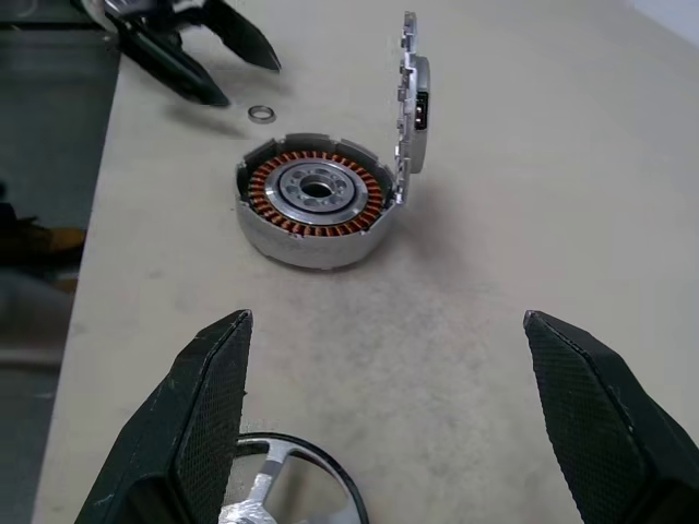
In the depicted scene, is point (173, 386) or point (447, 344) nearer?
point (173, 386)

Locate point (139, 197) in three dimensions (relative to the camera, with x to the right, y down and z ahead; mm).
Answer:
(-109, -34, 229)

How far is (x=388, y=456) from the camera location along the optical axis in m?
0.16

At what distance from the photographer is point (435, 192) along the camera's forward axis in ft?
0.89

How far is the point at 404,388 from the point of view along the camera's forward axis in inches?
6.98

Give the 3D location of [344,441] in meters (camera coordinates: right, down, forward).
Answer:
(0.001, 0.067, 0.158)

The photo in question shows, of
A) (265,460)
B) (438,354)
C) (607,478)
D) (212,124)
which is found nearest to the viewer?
(607,478)

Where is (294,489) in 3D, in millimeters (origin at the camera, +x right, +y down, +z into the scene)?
(-15, 72, 135)

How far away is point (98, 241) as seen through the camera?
0.674 feet

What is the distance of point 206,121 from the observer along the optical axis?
0.933 feet

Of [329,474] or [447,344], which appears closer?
[329,474]

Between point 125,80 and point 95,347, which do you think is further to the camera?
point 125,80

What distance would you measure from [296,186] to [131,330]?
10.5 cm

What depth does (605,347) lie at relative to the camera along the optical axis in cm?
8.4

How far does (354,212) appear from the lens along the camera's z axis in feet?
0.72

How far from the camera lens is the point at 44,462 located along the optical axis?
0.14 m

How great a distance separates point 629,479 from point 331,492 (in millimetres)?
95

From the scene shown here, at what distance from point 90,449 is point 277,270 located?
10.4 cm

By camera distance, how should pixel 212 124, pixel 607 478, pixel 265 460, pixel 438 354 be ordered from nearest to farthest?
pixel 607 478
pixel 265 460
pixel 438 354
pixel 212 124

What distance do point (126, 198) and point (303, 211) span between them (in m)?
0.10

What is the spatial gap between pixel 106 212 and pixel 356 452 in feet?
0.56

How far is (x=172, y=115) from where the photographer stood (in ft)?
0.93

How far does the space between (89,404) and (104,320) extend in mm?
37
